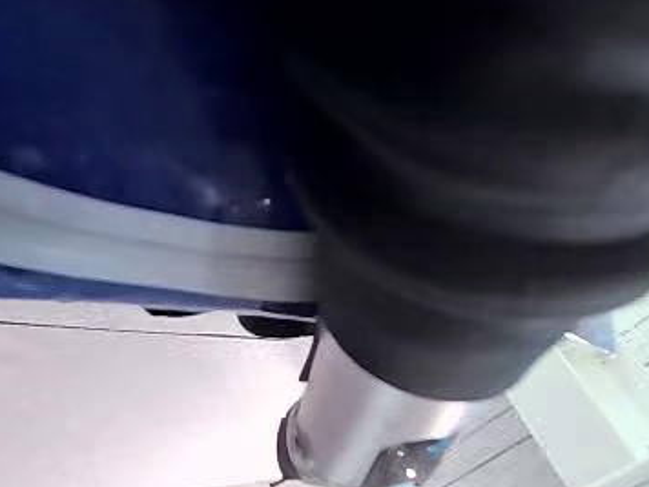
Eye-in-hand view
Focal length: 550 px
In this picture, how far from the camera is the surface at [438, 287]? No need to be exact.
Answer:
Approx. 8cm
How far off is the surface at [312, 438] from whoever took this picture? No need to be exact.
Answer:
Approx. 12cm
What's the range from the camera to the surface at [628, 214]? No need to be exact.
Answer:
Approx. 8cm
